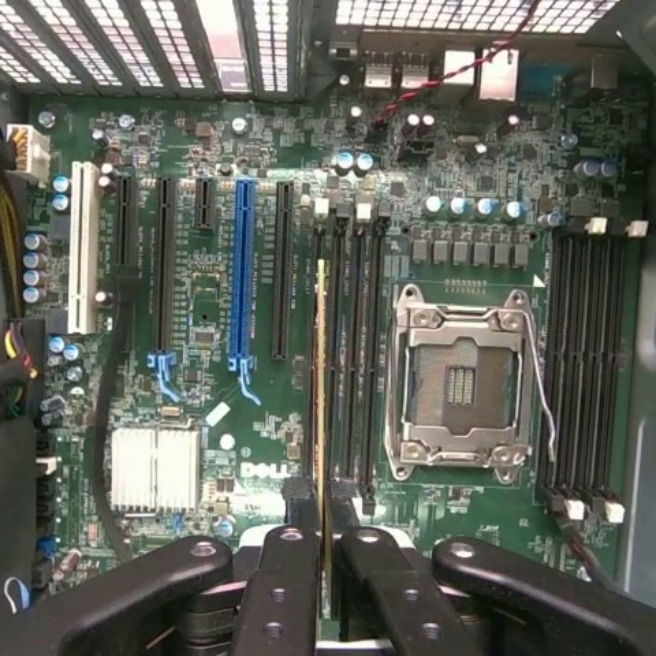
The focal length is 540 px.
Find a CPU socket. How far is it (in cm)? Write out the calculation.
Location: (465, 381)
Edge pixels: (456, 464), (463, 306)
Apparent size = √((463 - 456)² + (464 - 306)²) = 158 px
Physical size ≈ 8.2 cm
Distance = focal length · physical size / apparent size = 540 · 8.2 / 158 = 28.0 cm
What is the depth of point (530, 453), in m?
0.280
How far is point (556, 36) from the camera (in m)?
0.238
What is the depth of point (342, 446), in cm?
28.1
